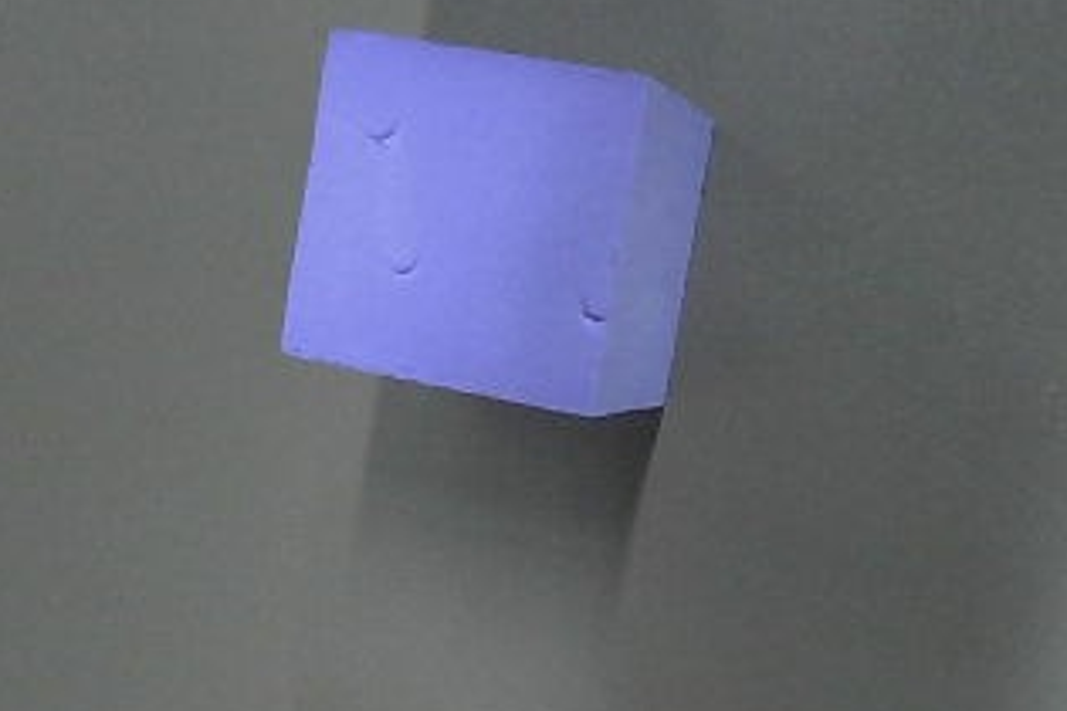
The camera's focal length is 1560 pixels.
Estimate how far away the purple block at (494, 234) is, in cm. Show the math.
Actual span ≈ 5.9 cm
Edges: (468, 392), (524, 58)
Span in the image = √((524 - 468)² + (392 - 58)²) = 339 px
Distance from the camera = focal length × actual span / span in the image = 1560 × 5.9 / 339 = 27.2 cm
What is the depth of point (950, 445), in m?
0.316
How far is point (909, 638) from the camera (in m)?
0.321
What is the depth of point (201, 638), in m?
0.365
